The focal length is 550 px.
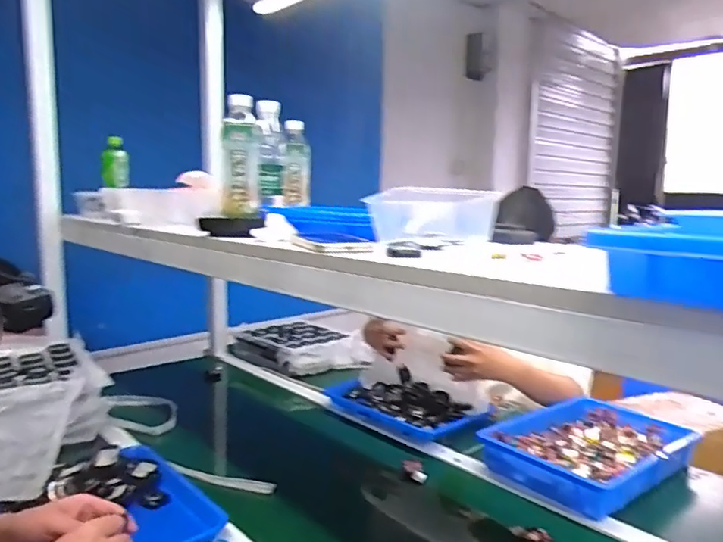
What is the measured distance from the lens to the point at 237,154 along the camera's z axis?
0.85m

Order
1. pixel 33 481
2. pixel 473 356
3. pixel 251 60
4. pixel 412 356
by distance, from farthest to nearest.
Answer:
1. pixel 251 60
2. pixel 412 356
3. pixel 473 356
4. pixel 33 481

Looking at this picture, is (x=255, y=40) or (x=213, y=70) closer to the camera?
(x=213, y=70)

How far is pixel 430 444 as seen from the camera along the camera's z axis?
1.04m

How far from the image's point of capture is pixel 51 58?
1194 millimetres

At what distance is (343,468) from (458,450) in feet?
1.41

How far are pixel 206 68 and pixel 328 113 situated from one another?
0.81m

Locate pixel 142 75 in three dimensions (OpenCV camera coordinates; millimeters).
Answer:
(-583, -520, 1463)

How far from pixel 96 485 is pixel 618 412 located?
3.118 feet

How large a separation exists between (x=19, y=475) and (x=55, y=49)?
0.89 m

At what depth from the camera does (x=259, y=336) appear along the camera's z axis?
59.31 inches

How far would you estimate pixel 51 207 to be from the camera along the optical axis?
123.3 centimetres

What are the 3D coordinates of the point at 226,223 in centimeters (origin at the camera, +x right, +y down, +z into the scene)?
(-20.0, -7.0, 81.6)

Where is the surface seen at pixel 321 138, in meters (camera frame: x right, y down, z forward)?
(-0.156, -0.518, 2.157)

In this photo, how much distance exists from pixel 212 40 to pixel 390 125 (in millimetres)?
1267

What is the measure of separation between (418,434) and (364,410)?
0.14 metres

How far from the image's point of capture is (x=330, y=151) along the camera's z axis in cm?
222.0

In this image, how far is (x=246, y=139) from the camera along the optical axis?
837 millimetres

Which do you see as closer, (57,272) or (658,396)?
(57,272)

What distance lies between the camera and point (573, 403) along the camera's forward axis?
1.14 metres

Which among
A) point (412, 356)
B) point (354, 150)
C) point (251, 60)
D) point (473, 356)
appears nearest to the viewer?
point (473, 356)

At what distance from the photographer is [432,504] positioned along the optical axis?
1198 mm

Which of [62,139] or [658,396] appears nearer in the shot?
[62,139]
